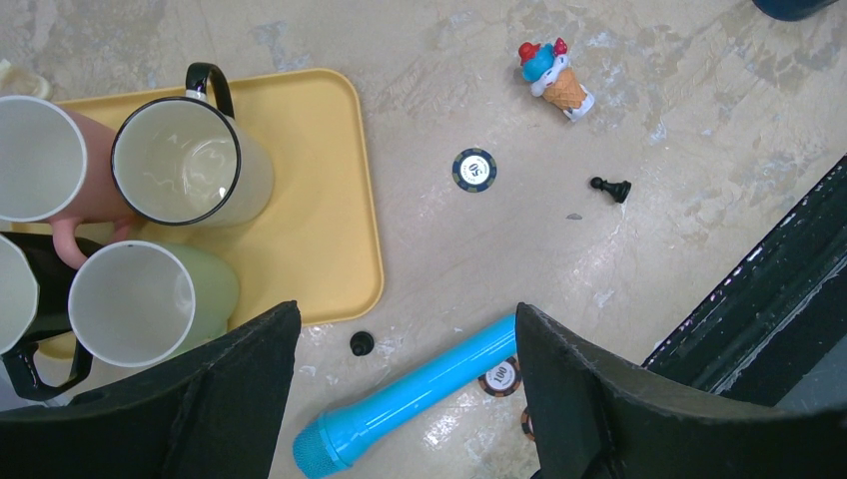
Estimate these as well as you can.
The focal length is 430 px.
Is the mug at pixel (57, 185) farther from the left or right edge of the photo?
a) right
b) left
a)

Which horizontal direction in the image must a gripper holding the blue microphone-like tube go to deliver it to the mug, right or left?
a) right
b) left
b)

